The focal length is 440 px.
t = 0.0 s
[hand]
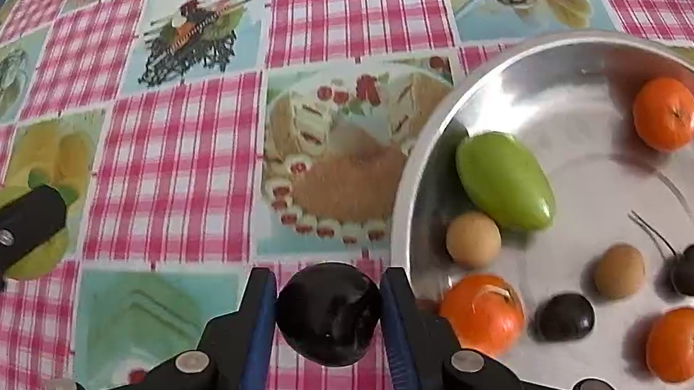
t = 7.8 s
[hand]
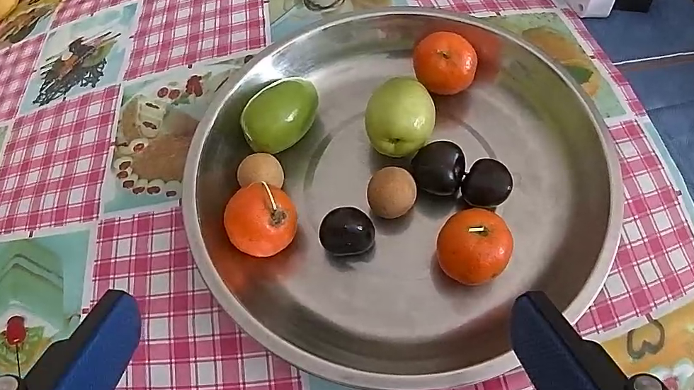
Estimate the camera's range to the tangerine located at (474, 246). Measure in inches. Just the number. 7.3
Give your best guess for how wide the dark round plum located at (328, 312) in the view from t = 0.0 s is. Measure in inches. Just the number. 1.1
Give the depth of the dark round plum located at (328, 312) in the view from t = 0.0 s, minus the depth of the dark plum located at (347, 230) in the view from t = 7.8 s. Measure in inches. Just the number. -3.9
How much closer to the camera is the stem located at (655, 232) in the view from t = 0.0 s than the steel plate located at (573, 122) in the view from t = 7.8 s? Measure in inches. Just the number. 1.8
